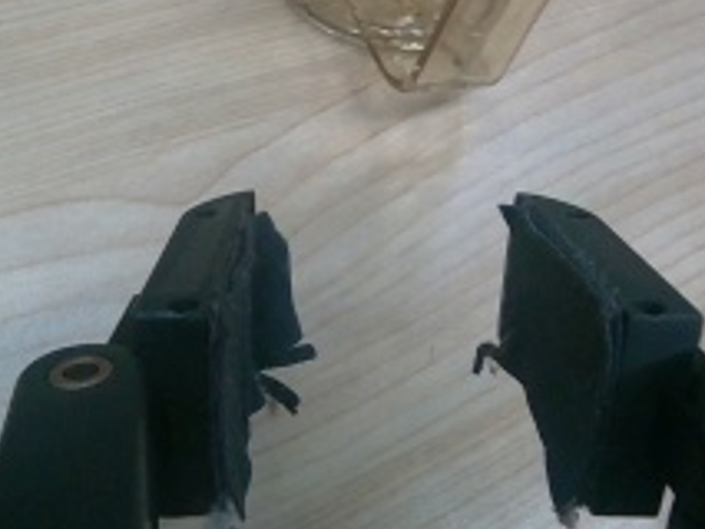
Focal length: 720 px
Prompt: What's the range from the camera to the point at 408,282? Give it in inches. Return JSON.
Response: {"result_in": 6.6}

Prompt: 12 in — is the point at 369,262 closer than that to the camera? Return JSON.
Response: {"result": true}

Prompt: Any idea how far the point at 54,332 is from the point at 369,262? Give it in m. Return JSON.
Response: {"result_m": 0.071}

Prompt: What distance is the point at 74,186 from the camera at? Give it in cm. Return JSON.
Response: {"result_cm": 16.5}

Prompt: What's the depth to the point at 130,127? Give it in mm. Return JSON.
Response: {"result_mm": 173}

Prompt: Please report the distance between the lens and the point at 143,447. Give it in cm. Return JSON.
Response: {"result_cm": 6.2}

